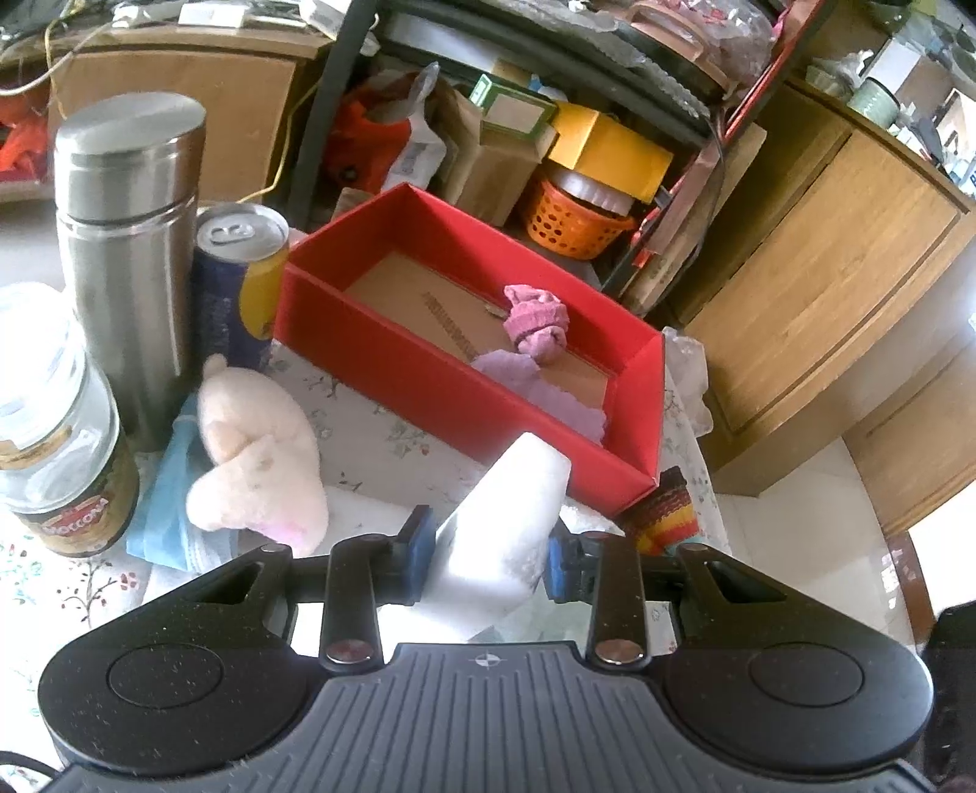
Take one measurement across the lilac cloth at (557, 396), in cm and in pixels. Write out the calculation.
True span ≈ 11.3 cm
Edge pixels: (487, 353), (604, 426)
Span in the image = √((604 − 487)² + (426 − 353)²) = 138 px
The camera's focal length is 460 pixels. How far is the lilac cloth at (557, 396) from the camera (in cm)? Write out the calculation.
Depth = focal length × true span ÷ span in the image = 460 × 11.3 ÷ 138 = 37.7 cm
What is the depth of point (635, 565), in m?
0.083
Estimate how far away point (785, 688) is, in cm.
4.5
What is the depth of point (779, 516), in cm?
93.5
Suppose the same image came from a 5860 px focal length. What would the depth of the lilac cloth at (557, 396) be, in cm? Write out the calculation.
Depth = focal length × true span ÷ span in the image = 5860 × 11.3 ÷ 138 = 479.8 cm
